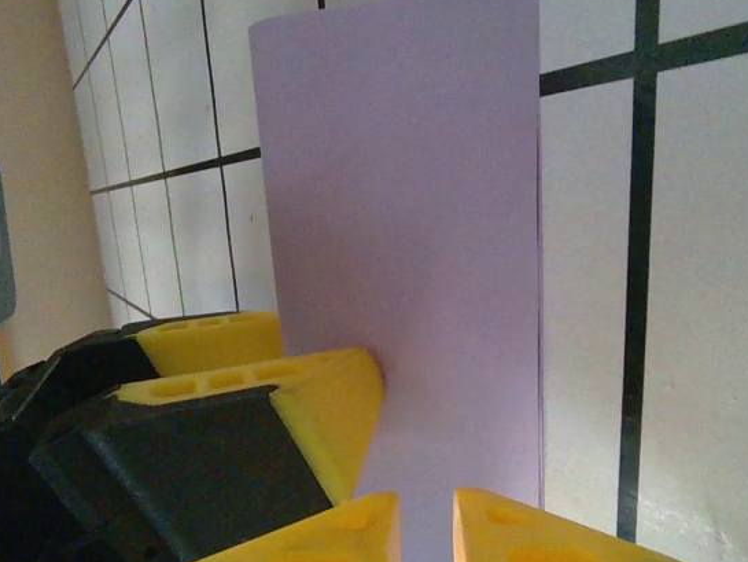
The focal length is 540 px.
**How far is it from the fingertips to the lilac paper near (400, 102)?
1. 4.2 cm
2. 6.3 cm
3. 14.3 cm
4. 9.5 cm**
4

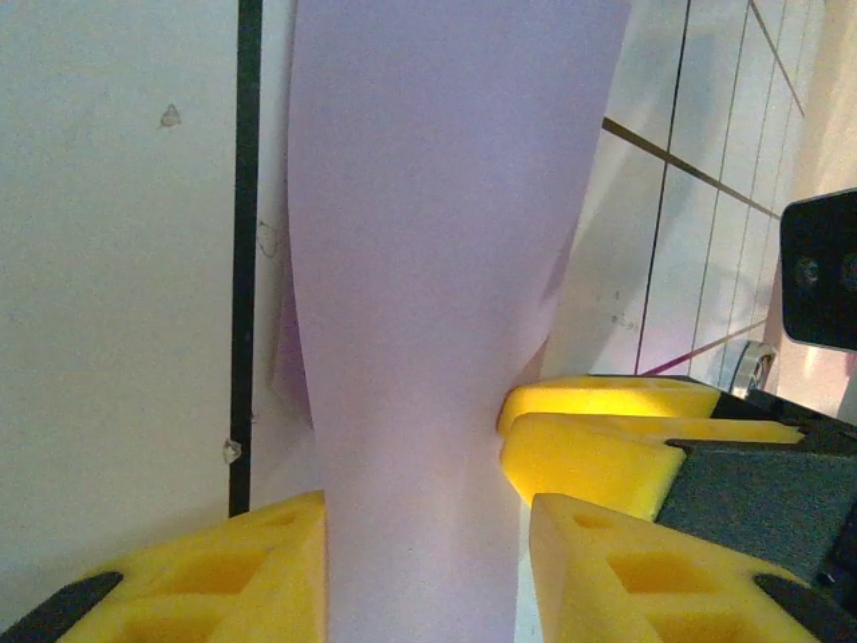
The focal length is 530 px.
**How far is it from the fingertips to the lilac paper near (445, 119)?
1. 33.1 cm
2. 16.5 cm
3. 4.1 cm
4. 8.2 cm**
4

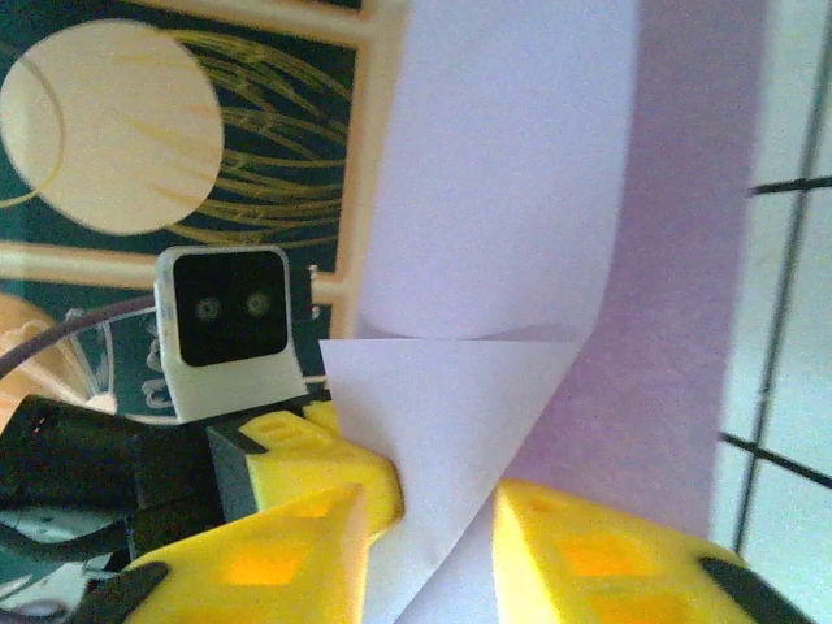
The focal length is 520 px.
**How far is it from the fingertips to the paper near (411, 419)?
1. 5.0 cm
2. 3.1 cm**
2

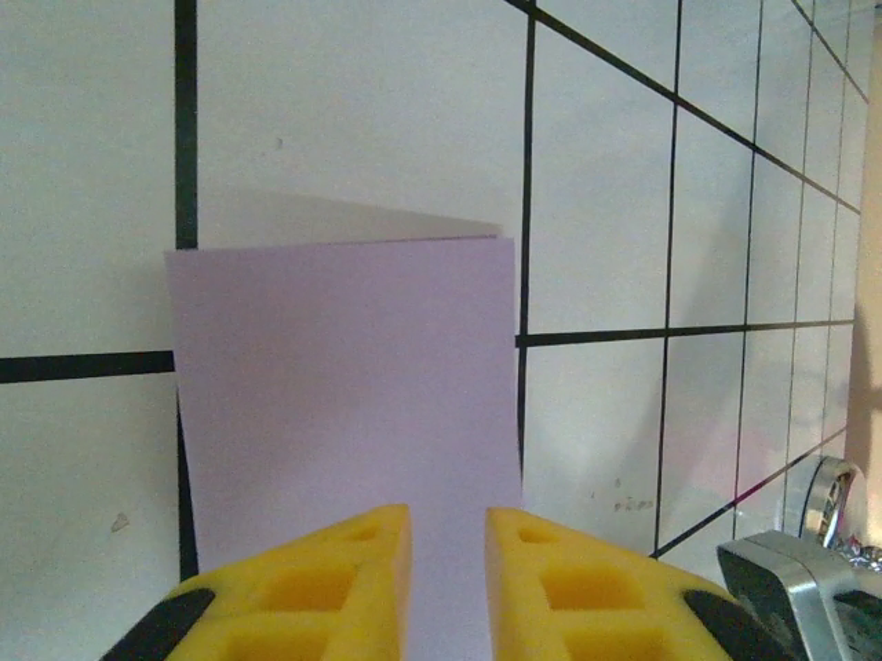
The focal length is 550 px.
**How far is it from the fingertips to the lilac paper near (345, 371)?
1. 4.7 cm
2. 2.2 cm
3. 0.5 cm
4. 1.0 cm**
1

